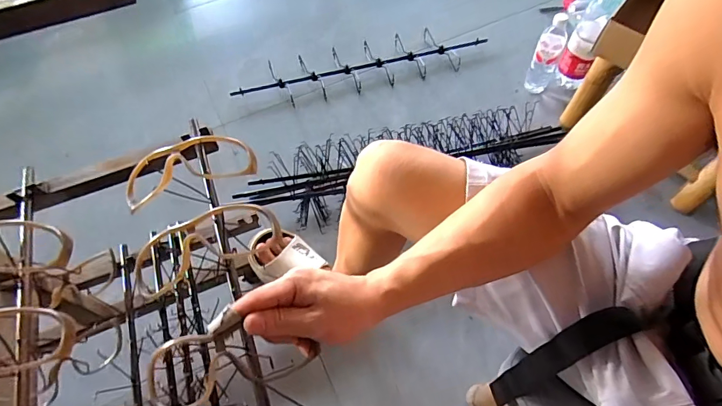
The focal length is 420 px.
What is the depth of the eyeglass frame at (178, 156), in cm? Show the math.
Endpoints: (126, 191), (253, 151)
Real size: about 13.7 cm
Apparent size = sqrt((253 - 126)^2 + (191 - 151)^2) = 133 px
Depth = focal length * real size / apparent size = 420 * 13.7 / 133 = 43.3 cm
